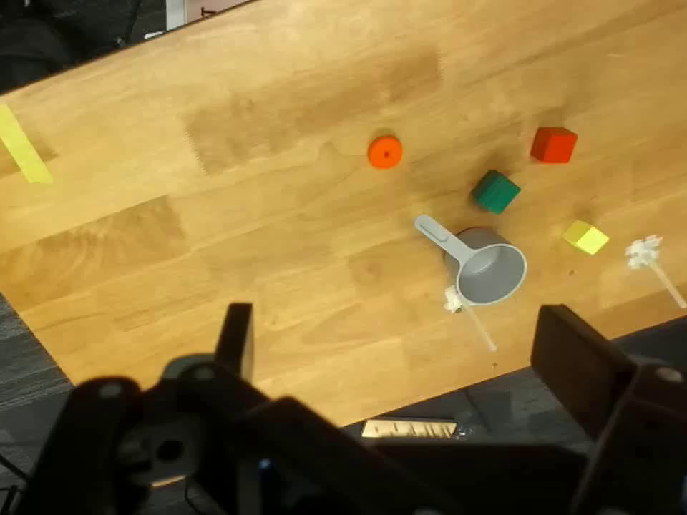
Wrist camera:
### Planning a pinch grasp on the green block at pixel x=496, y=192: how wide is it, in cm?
about 4.2 cm

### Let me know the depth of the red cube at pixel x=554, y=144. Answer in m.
about 0.576 m

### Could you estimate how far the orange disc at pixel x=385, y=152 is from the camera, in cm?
about 57.6 cm

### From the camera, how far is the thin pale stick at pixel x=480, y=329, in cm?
about 69.9 cm

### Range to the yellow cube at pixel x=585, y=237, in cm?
about 65.1 cm

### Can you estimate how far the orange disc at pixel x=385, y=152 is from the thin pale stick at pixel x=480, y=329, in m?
about 0.285 m

